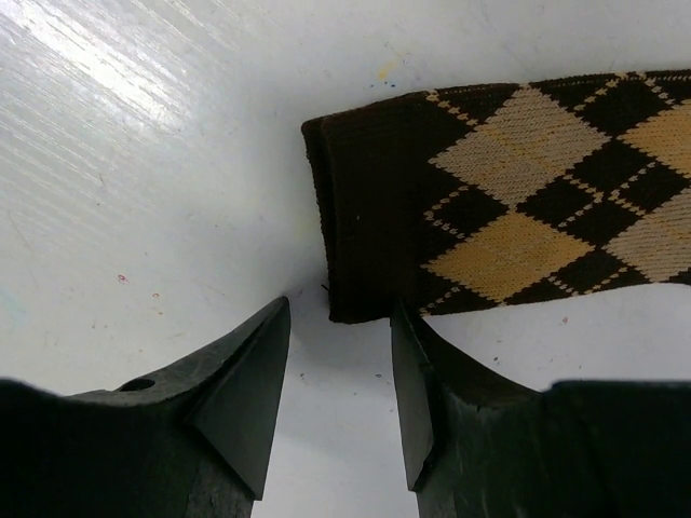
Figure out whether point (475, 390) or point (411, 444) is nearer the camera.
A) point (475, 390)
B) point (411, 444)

A) point (475, 390)

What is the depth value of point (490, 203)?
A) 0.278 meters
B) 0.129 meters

B) 0.129 meters

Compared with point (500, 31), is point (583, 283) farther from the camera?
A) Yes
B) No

A) Yes

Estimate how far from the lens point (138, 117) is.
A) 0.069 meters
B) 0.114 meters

B) 0.114 meters

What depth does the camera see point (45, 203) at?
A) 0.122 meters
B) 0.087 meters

A) 0.122 meters

